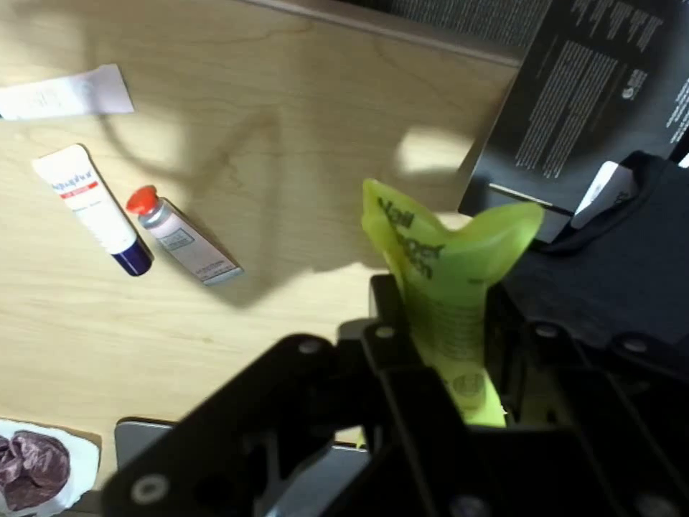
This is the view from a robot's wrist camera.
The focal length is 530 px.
Q: What depth would a depth sensor at the camera report for the black box at (570, 108)? (in cm) Round it.
A: 26
Q: how much further is the point at (362, 195) than the yellow packet at (448, 251) from the cam
(in cm) Round it.
A: 15
Q: What's the camera depth reading for the point at (34, 478)? (in cm) Round it.
A: 47
Q: distance camera the point at (645, 202)
(in cm) Round it.
A: 25
